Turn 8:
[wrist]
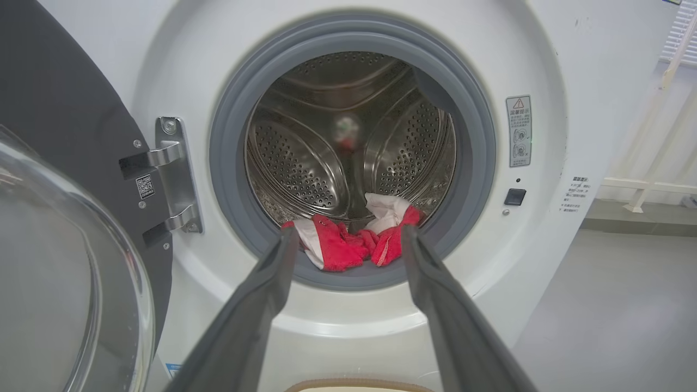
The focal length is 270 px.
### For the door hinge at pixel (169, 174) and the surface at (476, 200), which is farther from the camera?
the surface at (476, 200)

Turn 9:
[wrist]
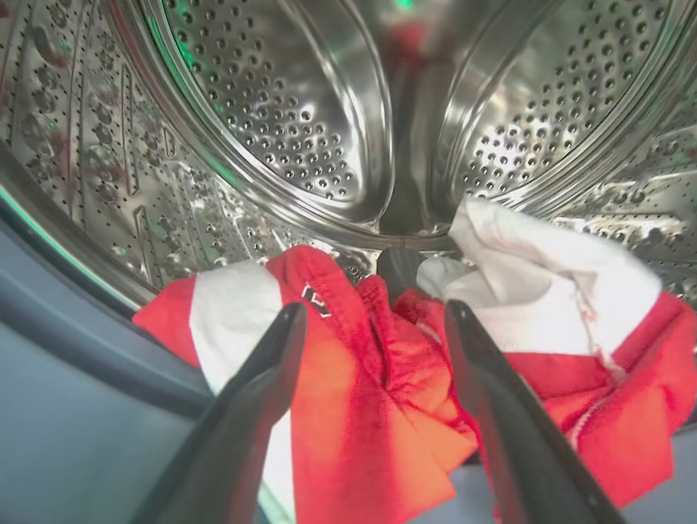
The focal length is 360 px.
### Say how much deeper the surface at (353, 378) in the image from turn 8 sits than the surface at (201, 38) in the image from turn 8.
218 millimeters

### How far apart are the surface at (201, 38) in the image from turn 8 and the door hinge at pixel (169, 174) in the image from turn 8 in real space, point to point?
145 millimeters

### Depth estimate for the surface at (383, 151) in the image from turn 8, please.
654 millimeters

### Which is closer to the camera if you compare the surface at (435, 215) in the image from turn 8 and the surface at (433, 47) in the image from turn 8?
the surface at (433, 47) in the image from turn 8

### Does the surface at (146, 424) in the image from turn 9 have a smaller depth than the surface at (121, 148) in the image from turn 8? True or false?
true

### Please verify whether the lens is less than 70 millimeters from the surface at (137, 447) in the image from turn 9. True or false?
false

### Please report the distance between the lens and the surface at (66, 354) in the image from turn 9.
133 millimeters

